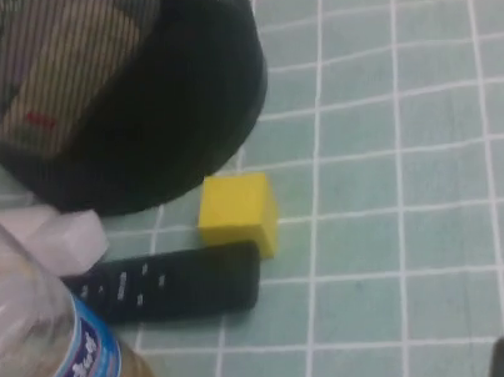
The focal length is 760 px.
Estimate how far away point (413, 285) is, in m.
0.410
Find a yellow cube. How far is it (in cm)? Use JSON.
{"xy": [238, 211], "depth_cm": 42.2}
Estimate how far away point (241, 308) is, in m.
0.411
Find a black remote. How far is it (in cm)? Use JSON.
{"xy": [166, 285], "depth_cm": 43.3}
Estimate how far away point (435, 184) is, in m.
0.440
